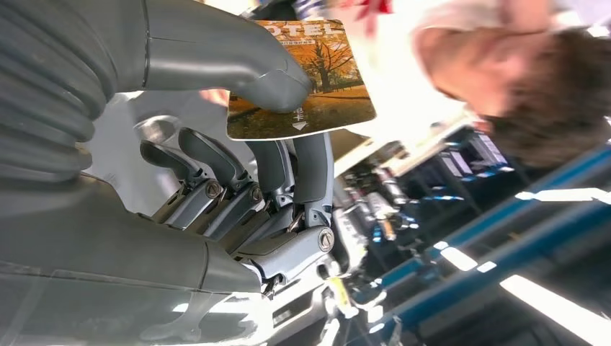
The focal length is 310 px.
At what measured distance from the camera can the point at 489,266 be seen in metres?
3.126

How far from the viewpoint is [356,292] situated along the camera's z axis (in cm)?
192.9

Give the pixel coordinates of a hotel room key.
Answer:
[333,83]

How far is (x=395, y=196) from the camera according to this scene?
3.651m
